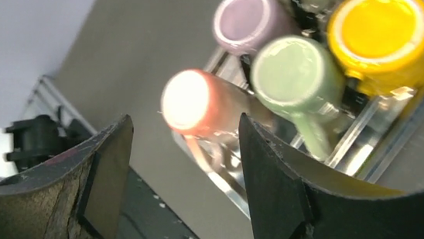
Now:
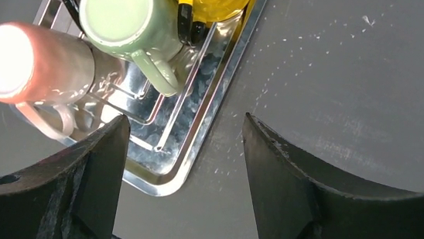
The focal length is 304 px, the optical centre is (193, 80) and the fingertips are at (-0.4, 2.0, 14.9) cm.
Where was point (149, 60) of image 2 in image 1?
[307, 122]
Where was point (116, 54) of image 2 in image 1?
[276, 111]
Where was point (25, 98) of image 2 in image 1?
[193, 132]
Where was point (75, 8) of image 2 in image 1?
[248, 66]
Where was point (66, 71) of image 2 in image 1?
[229, 116]
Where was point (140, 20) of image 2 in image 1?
[306, 86]
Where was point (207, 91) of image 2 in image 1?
[361, 163]
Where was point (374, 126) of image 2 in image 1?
out of view
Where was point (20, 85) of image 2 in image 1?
[192, 121]
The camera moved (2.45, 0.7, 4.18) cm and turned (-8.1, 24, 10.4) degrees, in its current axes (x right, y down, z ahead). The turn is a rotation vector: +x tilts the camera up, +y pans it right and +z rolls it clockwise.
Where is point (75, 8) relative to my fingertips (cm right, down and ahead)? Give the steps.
Match in image 1: (248, 66)
Lens distortion: small
Corrected for the turn = (248, 66) rotated by (8.1, -24, -10.4) degrees = (111, 23)
Shift in x = 111 - 75 = 36 px
Pixels from centre = 111 - 193 = -82 px
Depth = (focal length · move right - pixels from centre · move ahead) / shift = (304 · 2.45 - (-82) · 4.18) / 36 = (744.8 - (-342.76)) / 36 = 1087.56 / 36 = 30.2 cm
Right of the camera = (x - centre x) · depth / focal length = (75 - 193) · 30.2 / 304 = -11.7 cm
Down from the camera = (y - centre y) · depth / focal length = (8 - 80) · 30.2 / 304 = -7.2 cm
Offset = (right, down, depth) - fingertips = (-11.7, -7.2, 30.2) - (-0.4, 2.0, 14.9) = (-11.3, -9.2, 15.3) cm
If I closed now, would that point be between the fingertips? no
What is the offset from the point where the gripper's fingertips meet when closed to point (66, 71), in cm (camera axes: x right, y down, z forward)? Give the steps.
Match in image 1: (229, 116)
Lens distortion: small
Corrected for the turn = (229, 116) rotated by (8.1, -24, -10.4) degrees = (102, 78)
Shift in x = 102 - 66 = 36 px
Pixels from centre = 102 - 193 = -91 px
Depth = (focal length · move right - pixels from centre · move ahead) / shift = (304 · 2.45 - (-91) · 4.18) / 36 = (744.8 - (-380.38)) / 36 = 1125.18 / 36 = 31.3 cm
Right of the camera = (x - centre x) · depth / focal length = (66 - 193) · 31.3 / 304 = -13.1 cm
Down from the camera = (y - centre y) · depth / focal length = (71 - 80) · 31.3 / 304 = -0.9 cm
Offset = (right, down, depth) - fingertips = (-13.1, -0.9, 31.3) - (-0.4, 2.0, 14.9) = (-12.7, -2.9, 16.4) cm
If I closed now, would that point be between the fingertips? no
